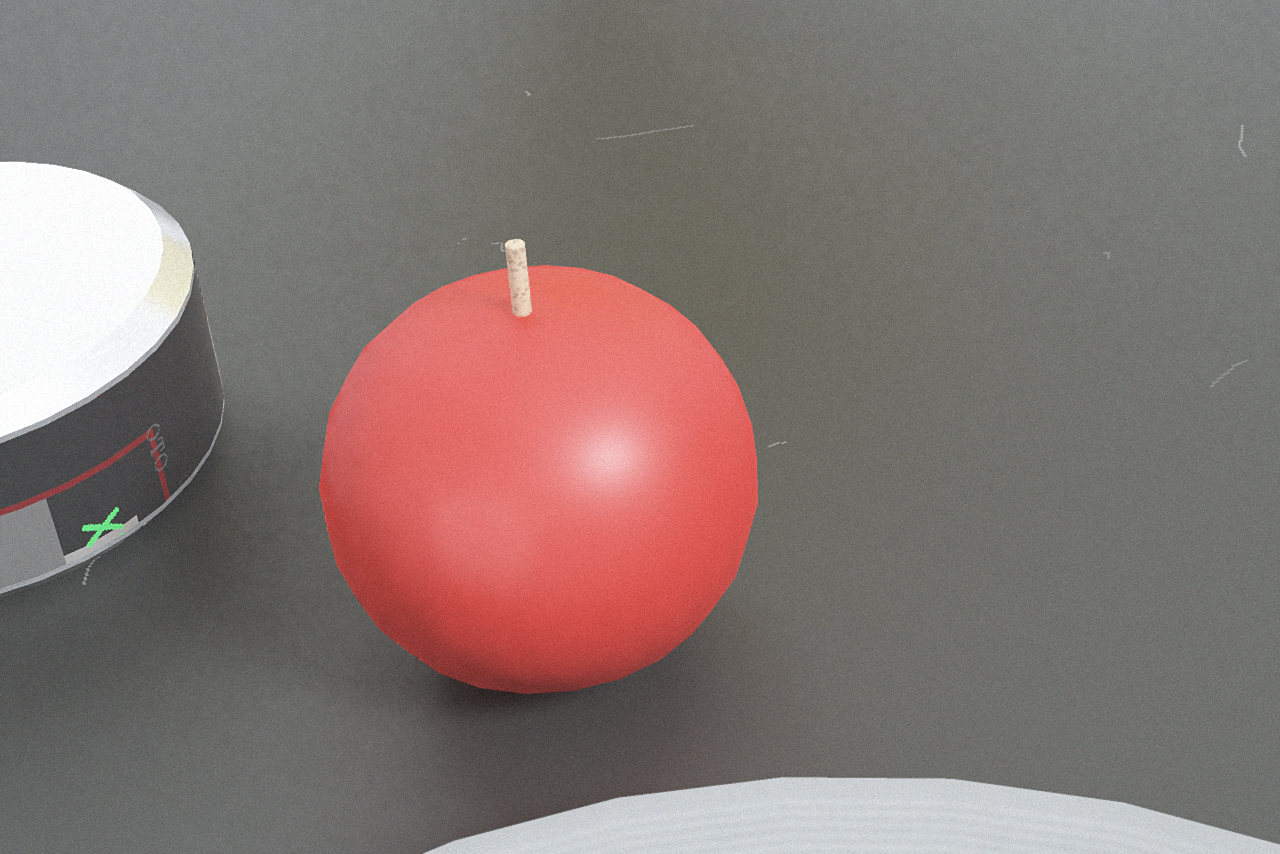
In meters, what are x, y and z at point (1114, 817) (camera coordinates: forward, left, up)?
(0.215, -0.054, -0.045)

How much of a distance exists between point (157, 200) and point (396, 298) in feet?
0.220

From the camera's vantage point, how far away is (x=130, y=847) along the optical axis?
246 millimetres

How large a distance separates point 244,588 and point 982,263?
14.9cm

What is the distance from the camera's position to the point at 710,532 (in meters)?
0.241

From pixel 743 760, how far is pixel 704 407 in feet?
0.161

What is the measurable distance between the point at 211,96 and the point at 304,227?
0.216 ft

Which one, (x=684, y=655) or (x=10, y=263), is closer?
(x=684, y=655)

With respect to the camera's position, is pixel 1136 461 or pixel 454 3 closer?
pixel 1136 461

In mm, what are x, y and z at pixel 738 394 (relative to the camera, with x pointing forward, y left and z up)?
(254, -13, 4)

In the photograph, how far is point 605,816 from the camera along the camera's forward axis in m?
0.219

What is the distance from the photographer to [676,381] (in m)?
0.240

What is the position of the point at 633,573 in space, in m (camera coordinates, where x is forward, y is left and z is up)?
(0.235, 0.001, -0.018)

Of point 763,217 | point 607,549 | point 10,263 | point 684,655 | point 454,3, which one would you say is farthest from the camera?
point 454,3

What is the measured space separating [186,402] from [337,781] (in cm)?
7.4

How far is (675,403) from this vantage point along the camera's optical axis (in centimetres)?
23.8

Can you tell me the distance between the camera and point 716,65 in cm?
41.8

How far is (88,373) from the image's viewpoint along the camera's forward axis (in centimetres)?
27.6

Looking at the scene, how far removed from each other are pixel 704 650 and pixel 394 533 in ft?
0.184

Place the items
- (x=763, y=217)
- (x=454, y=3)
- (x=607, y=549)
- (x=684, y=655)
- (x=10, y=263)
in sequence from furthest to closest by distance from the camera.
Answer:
(x=454, y=3)
(x=763, y=217)
(x=10, y=263)
(x=684, y=655)
(x=607, y=549)

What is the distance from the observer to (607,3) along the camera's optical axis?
0.447 metres

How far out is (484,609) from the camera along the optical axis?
235 millimetres

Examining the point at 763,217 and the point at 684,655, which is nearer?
the point at 684,655
